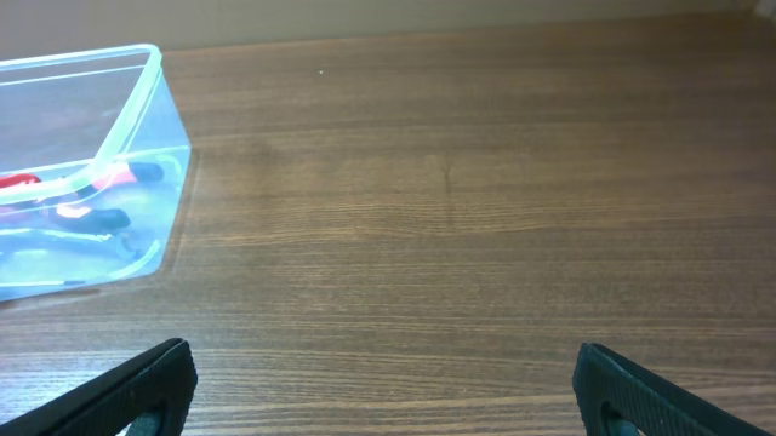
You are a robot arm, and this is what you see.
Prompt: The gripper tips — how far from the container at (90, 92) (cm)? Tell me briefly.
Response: Close to 38cm.

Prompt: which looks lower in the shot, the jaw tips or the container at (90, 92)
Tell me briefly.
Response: In the shot, the jaw tips appear lower than the container at (90, 92).

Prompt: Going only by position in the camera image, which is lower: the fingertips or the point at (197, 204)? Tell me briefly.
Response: In the camera image, the fingertips appear lower than the point at (197, 204).

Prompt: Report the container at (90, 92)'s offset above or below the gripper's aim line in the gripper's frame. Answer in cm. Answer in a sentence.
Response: The gripper should go 3cm up.

